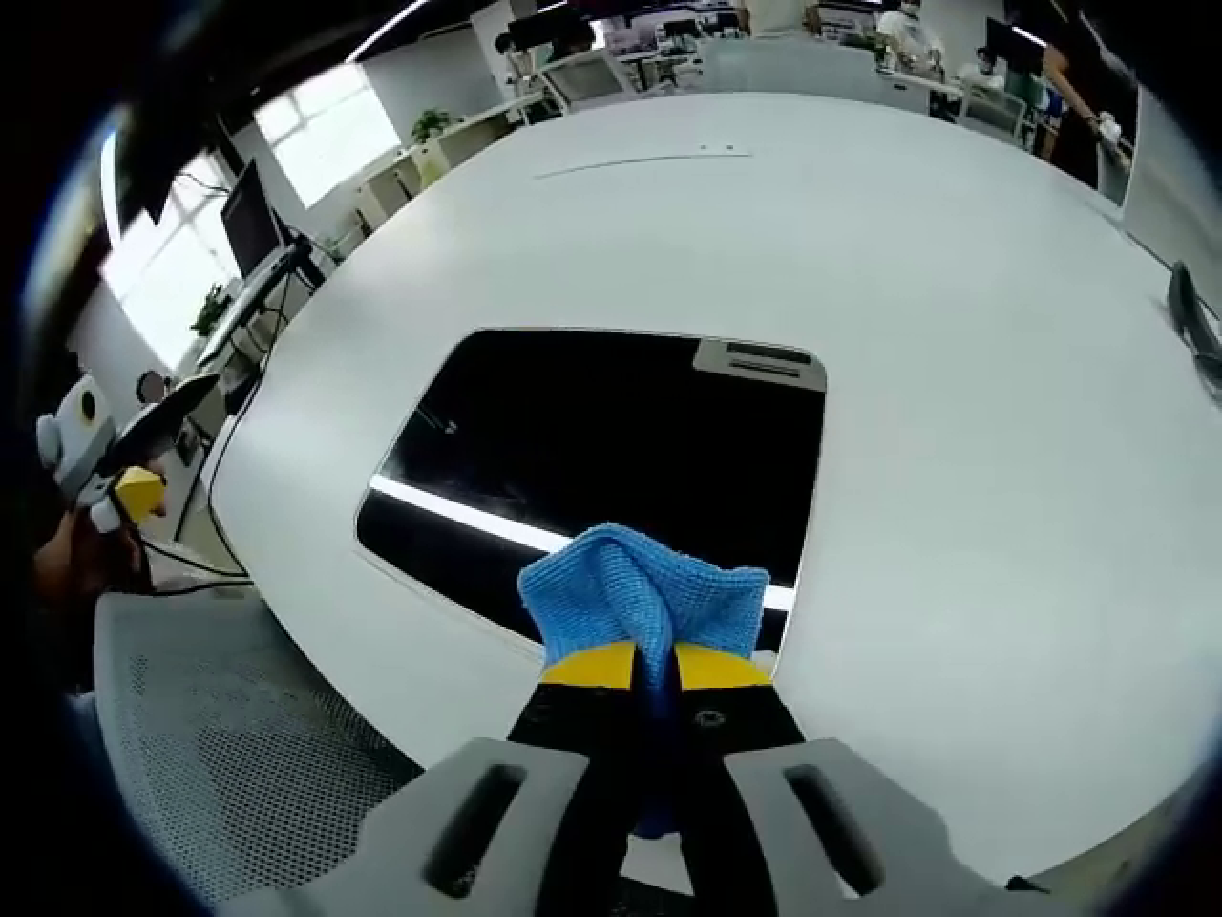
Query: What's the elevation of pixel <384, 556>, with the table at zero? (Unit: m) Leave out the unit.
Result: 0.000
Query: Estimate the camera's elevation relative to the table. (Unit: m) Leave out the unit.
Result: 0.145
